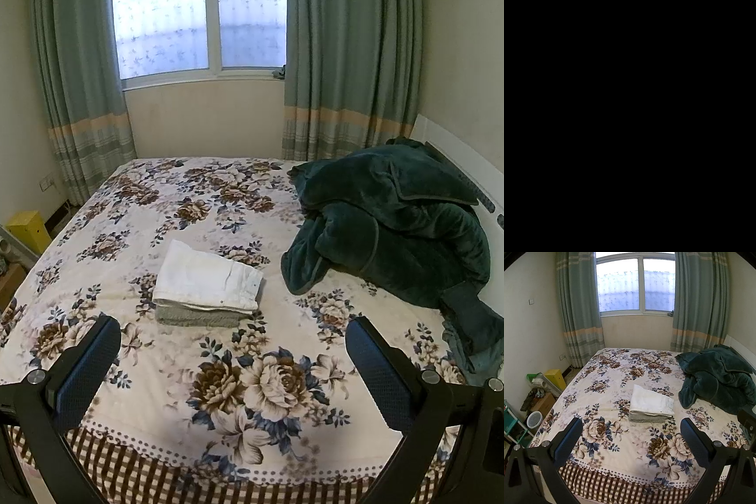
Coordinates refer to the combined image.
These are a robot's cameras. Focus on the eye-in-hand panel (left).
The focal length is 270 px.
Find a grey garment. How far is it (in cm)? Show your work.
Location: (197, 318)
Edge pixels: (155, 313), (239, 321)
Span in the image = √((239 - 155)² + (321 - 313)²) = 84 px
Real span ≈ 25.0 cm
Depth = focal length · real span / span in the image = 270 · 25.0 / 84 = 80.4 cm
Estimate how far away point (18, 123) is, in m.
1.43
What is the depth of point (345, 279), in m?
0.89
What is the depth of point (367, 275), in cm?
83.2
